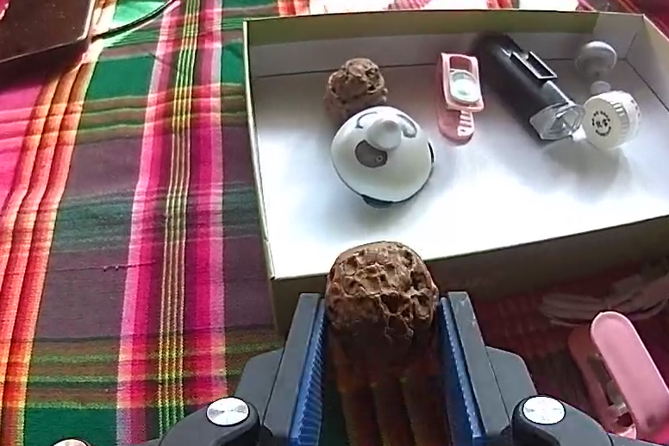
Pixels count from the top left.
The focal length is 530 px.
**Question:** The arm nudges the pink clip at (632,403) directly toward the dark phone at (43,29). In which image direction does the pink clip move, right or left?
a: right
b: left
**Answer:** b

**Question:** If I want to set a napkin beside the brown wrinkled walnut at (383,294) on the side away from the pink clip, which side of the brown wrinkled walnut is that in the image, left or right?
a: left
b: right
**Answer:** a

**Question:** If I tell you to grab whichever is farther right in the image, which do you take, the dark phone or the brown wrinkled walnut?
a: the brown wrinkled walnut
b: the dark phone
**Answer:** a

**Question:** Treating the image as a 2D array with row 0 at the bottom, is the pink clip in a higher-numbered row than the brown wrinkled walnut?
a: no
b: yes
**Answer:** a

